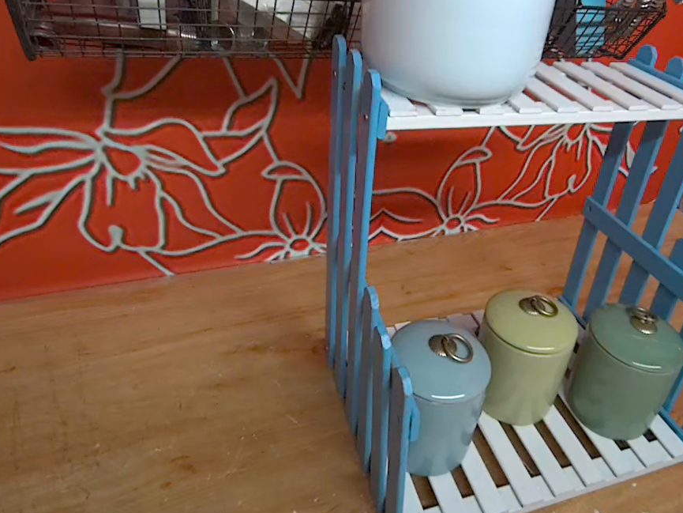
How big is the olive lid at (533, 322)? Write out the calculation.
Physical span ≈ 7.7 cm
Opposite edges: (486, 307), (577, 337)
Span in the image = √((577 - 486)² + (337 - 307)²) = 96 px
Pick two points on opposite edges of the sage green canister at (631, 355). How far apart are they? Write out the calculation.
Physical span ≈ 11.0 cm
Opposite edges: (602, 435), (648, 310)
Span in the image = √((648 - 602)² + (435 - 310)²) = 133 px
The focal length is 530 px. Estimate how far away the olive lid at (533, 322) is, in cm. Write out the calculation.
Depth = focal length · physical span / span in the image = 530 · 7.7 / 96 = 42.5 cm
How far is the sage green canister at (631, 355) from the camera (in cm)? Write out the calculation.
Depth = focal length · physical span / span in the image = 530 · 11.0 / 133 = 43.8 cm
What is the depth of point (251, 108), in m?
0.583
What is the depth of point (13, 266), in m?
0.558
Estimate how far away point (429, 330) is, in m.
0.411
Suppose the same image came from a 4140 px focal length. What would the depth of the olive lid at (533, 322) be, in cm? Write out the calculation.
Depth = focal length · physical span / span in the image = 4140 · 7.7 / 96 = 332.1 cm
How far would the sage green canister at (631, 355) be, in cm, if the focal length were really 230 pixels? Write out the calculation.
Depth = focal length · physical span / span in the image = 230 · 11.0 / 133 = 19.0 cm
